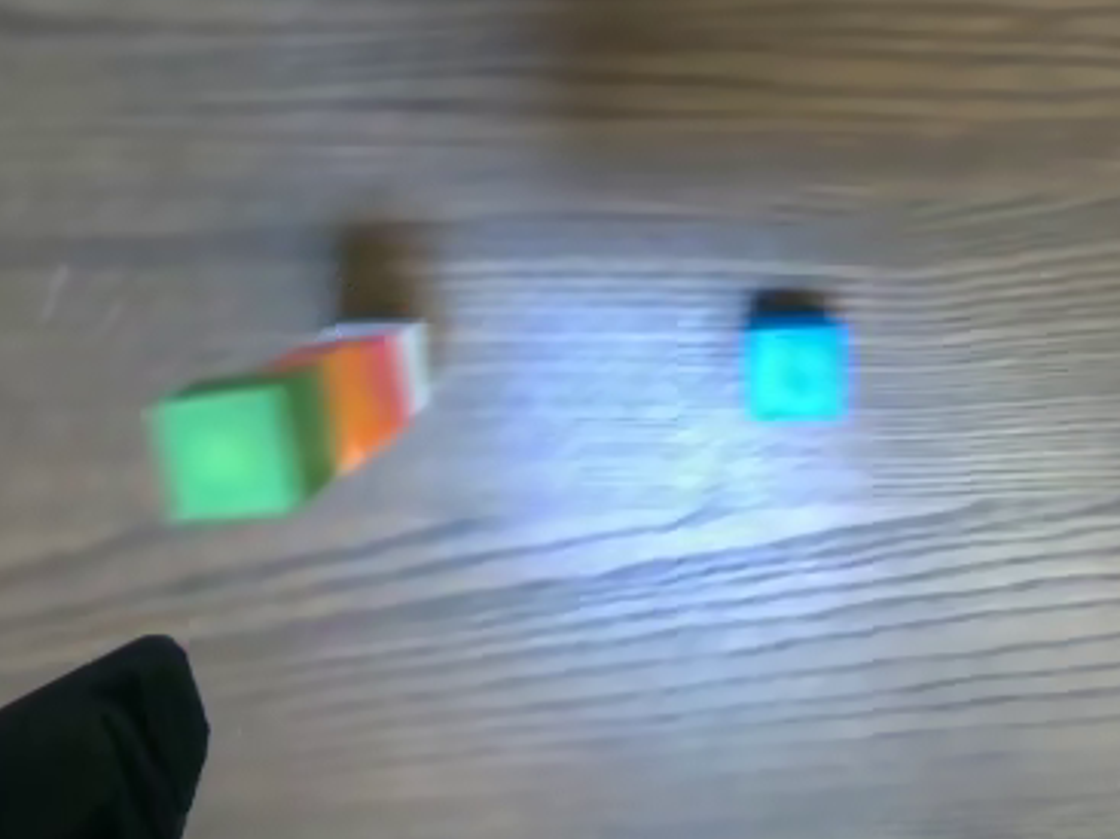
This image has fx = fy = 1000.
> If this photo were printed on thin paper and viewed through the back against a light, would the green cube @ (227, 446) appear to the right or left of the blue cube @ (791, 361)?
Right.
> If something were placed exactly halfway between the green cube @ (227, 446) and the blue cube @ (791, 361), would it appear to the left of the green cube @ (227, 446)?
No.
